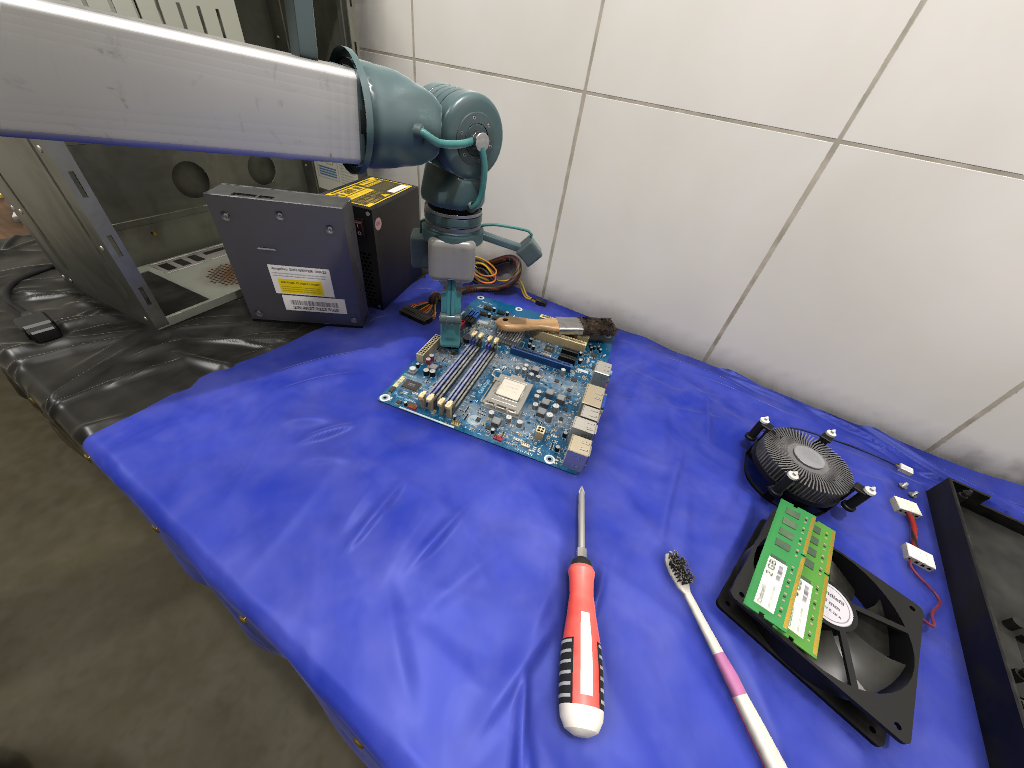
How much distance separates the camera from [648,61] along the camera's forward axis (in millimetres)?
426

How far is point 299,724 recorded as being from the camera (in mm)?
743

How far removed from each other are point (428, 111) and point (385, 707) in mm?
436

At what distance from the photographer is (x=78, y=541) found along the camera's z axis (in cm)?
93.6

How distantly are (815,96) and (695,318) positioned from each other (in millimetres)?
265

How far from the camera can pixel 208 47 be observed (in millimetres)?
212

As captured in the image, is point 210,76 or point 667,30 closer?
point 210,76

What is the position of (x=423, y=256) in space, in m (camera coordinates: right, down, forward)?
(-0.102, -0.147, 0.419)

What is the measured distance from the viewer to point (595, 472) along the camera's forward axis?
392 mm

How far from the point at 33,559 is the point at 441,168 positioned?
1384 mm

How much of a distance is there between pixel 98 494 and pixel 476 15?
1.481m

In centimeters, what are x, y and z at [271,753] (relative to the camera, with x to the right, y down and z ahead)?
(-46.8, 71.8, 70.9)

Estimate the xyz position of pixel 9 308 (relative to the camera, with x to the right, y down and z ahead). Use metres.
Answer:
(-0.645, -0.097, 0.468)

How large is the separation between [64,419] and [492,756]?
494 millimetres

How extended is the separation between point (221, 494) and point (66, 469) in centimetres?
130.2

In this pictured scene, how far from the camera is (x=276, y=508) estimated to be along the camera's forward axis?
31.9 centimetres

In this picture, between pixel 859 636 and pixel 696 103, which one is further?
pixel 696 103

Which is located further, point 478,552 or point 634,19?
point 634,19

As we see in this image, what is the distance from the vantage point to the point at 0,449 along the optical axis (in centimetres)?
108.9

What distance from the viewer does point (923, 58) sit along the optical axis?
328 mm

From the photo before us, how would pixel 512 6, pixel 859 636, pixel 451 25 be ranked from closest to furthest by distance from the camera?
pixel 859 636, pixel 512 6, pixel 451 25

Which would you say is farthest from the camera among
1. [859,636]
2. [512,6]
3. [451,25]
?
[451,25]

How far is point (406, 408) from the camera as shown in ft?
1.387
